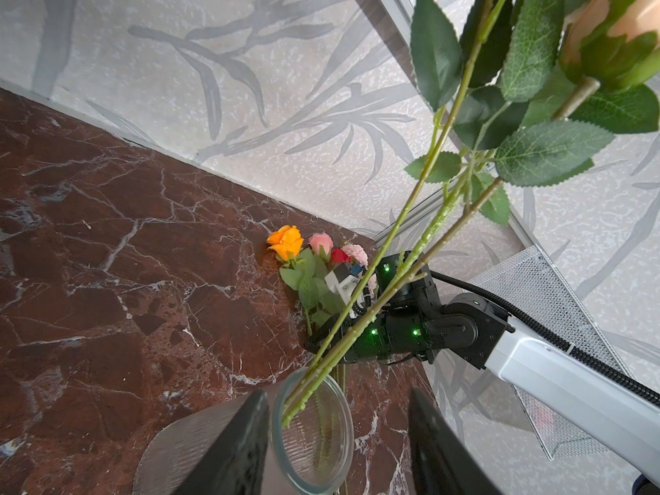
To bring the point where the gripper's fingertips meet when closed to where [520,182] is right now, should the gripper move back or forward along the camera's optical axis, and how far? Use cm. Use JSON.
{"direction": "forward", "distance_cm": 4.1}

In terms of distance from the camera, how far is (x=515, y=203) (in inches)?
28.11

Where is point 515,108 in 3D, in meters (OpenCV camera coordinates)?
(0.092, -0.065, 0.135)

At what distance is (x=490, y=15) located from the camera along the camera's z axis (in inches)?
4.52

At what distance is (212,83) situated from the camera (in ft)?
1.419

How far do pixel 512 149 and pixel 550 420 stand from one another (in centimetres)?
62.9

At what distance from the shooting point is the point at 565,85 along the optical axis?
13.6cm

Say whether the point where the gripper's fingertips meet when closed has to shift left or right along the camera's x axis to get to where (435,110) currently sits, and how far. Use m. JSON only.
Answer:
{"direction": "right", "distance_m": 0.048}

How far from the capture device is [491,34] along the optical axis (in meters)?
0.121

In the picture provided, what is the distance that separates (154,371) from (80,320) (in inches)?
3.34

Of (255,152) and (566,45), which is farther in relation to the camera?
(255,152)

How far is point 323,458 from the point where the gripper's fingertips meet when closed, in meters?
0.123

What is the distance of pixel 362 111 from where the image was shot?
1.795 feet

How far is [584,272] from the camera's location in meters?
0.601

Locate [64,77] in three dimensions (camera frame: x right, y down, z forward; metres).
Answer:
(-0.351, -0.211, 0.376)

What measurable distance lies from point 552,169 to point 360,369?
495 mm

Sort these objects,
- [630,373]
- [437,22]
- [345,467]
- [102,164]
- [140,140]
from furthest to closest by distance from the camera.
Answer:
[630,373] > [140,140] > [102,164] > [345,467] > [437,22]

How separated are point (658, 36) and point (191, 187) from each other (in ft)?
1.666

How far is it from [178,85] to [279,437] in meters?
0.463

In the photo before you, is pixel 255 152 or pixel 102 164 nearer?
pixel 102 164

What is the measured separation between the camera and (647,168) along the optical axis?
563 mm

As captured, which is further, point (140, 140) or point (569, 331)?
point (569, 331)

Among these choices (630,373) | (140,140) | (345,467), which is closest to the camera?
(345,467)

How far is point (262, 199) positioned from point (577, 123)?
20.75 inches

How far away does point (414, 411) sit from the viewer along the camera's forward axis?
0.082m

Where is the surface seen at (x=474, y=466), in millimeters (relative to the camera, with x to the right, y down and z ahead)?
(32, 46, 61)

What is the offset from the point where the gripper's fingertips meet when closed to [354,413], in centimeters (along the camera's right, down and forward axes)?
(4.1, 21.8, 38.7)
